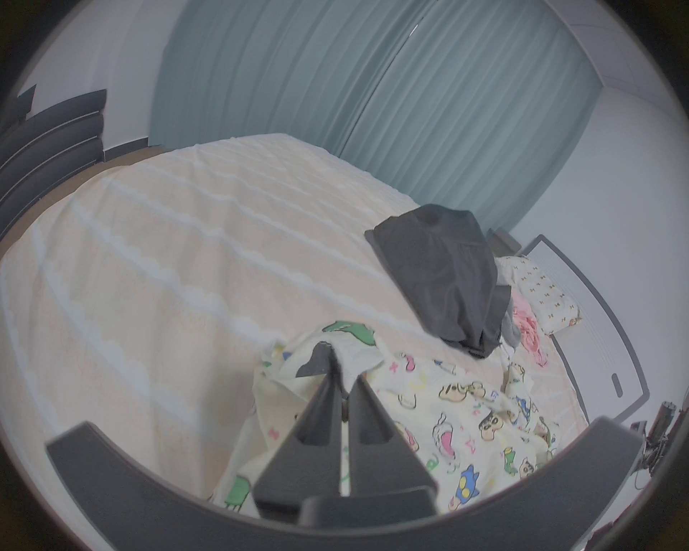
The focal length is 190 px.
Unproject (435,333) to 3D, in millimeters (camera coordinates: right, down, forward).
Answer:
(126, 81, 232)

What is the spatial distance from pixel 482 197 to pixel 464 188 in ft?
0.66

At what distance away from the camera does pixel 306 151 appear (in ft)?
2.15

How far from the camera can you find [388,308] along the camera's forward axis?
234 mm

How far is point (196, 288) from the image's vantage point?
0.437ft

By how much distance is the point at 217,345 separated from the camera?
0.11m

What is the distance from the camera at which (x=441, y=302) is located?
0.769 feet

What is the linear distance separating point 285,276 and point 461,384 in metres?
0.23

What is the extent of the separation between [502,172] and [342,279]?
1711 mm

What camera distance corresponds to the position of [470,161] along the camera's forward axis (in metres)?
1.06

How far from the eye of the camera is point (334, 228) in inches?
12.35

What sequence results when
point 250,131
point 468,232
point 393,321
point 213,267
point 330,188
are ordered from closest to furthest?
point 213,267 → point 393,321 → point 468,232 → point 330,188 → point 250,131

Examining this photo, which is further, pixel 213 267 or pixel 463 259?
pixel 463 259

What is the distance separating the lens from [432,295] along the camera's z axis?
241 millimetres

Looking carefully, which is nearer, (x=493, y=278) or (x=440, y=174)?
(x=493, y=278)

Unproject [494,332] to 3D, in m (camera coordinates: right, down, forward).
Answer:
(0.231, 0.088, 0.229)

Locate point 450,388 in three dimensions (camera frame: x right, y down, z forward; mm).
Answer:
(119, 126, 170)

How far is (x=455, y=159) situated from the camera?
106.9 cm

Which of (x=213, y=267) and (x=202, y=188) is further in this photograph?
(x=202, y=188)

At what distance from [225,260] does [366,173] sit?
3.239 feet

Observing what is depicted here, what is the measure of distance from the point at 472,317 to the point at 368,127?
125.5 cm

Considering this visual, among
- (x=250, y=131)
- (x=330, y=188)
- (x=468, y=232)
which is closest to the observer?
(x=468, y=232)

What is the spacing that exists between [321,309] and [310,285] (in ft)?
0.10
